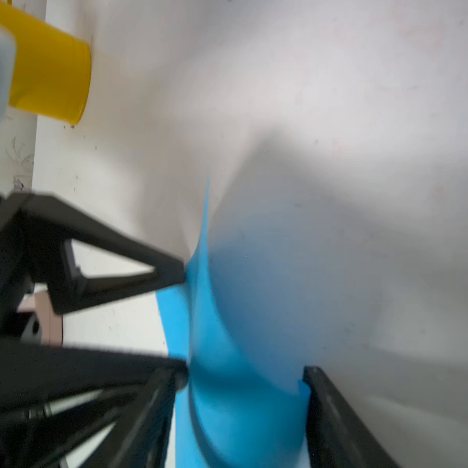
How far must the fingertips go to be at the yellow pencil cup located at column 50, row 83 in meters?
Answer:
0.325 m
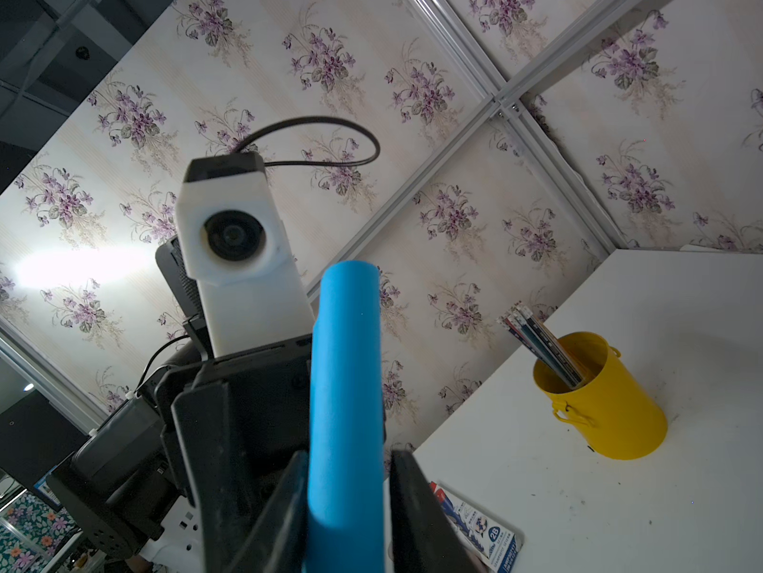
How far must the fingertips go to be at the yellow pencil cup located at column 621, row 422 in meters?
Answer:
0.429 m
